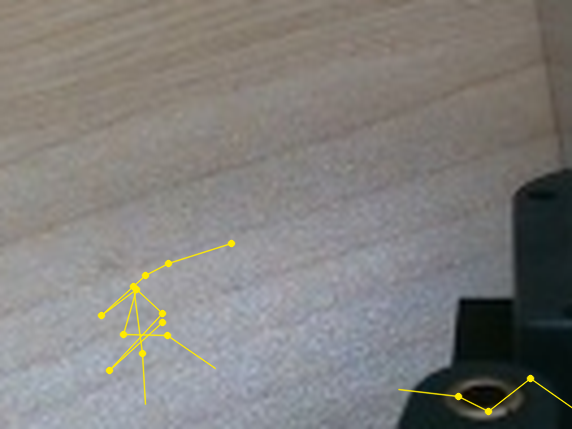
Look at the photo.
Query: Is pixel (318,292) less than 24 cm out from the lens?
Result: Yes.
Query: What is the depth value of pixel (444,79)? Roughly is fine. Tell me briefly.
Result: The camera is 13 cm from pixel (444,79).
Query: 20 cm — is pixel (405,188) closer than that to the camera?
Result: Yes.
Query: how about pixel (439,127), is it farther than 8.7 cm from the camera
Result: Yes.
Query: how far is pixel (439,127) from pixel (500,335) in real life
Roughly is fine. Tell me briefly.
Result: Somewhere around 5 cm.
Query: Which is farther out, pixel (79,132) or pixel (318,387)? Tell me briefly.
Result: Pixel (79,132), it's more distant.
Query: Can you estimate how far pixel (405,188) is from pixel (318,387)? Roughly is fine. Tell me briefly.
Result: I'd say 3 cm.
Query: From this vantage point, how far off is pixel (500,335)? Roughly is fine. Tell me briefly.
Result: 8 cm from the camera.
